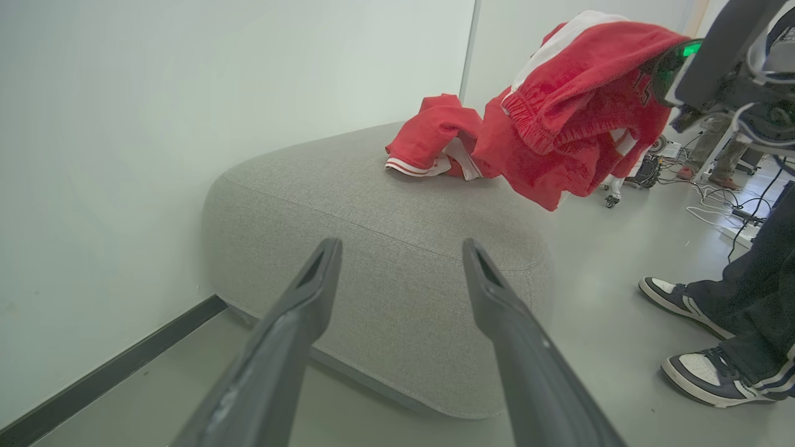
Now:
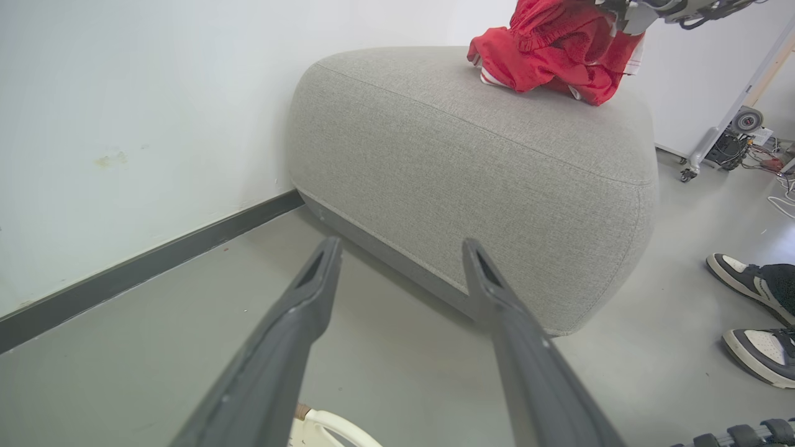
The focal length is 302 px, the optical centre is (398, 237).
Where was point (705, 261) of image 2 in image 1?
[638, 285]
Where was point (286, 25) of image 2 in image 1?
[188, 143]
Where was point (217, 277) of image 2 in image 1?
[137, 408]
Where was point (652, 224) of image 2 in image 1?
[550, 301]
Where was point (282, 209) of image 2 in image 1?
[207, 315]
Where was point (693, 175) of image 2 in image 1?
[616, 200]
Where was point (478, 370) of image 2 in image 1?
out of view
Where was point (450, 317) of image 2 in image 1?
[395, 405]
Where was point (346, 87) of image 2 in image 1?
[249, 201]
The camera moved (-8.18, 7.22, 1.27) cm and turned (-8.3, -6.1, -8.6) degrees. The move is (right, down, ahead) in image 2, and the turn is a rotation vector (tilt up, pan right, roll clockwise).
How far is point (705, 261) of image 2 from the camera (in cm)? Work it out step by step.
Match in image 1: (638, 285)
Lens distortion: too large to triangulate
Depth: about 85.8 cm
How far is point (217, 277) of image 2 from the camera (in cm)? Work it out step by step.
Match in image 1: (137, 408)
Lens distortion: too large to triangulate
Depth: about 52.1 cm
